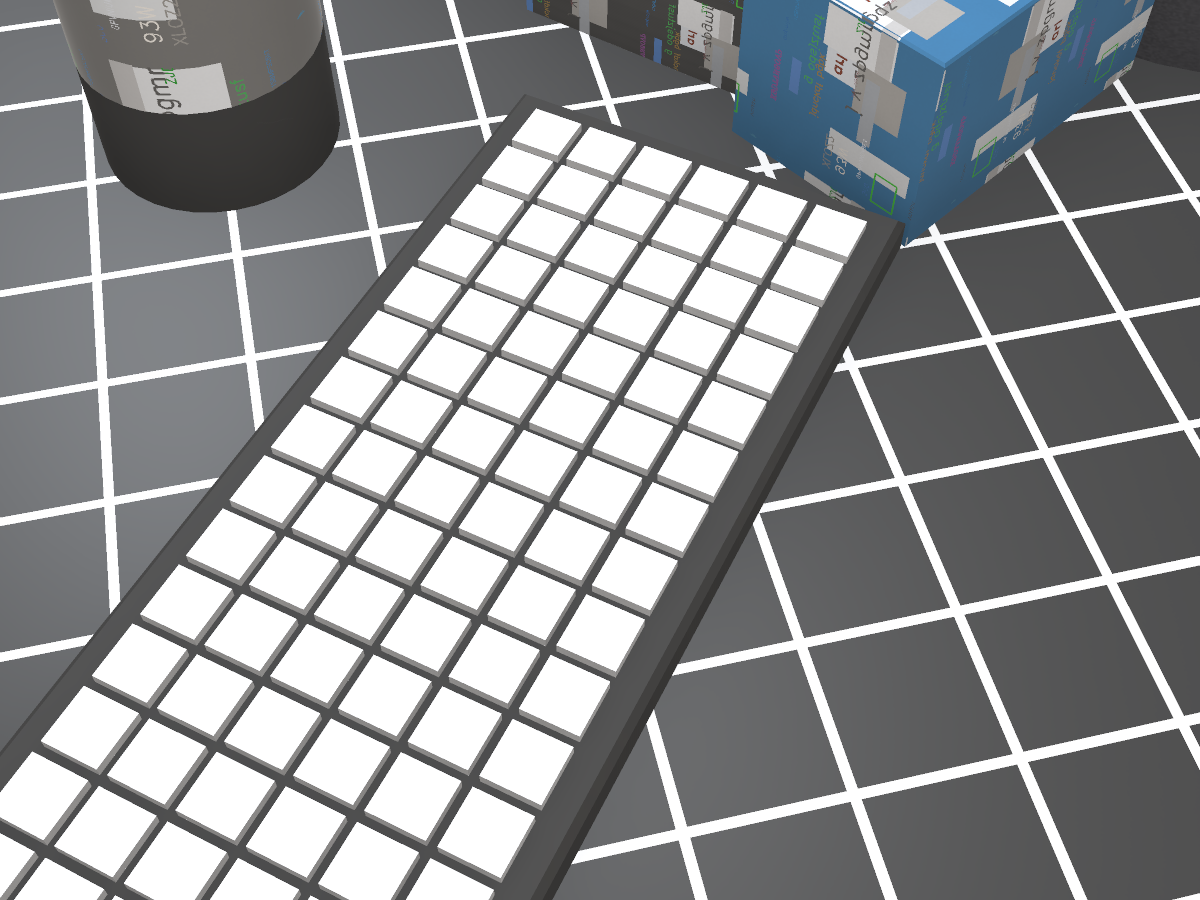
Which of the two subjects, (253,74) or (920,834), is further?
(253,74)

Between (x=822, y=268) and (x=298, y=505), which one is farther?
(x=822, y=268)

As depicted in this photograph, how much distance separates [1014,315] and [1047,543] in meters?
0.08

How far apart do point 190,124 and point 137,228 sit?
0.142 ft

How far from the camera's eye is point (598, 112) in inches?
20.26

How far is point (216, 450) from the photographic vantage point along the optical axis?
16.98 inches

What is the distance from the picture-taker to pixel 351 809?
1.159 ft

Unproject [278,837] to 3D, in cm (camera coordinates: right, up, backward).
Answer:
(-7.2, -8.6, -34.6)

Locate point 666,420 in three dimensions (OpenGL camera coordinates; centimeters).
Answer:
(1.8, 0.8, -42.0)

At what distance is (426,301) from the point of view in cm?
44.2

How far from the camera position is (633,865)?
360 mm

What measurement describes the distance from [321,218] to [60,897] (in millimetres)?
226

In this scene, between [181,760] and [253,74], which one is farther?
[253,74]

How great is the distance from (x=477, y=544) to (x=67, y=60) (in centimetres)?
25.5

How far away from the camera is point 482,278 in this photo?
0.45 metres

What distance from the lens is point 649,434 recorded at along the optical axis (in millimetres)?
413

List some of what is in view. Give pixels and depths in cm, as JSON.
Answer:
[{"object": "keyboard", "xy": [454, 543], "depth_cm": 39.3}]

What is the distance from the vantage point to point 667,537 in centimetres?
39.4
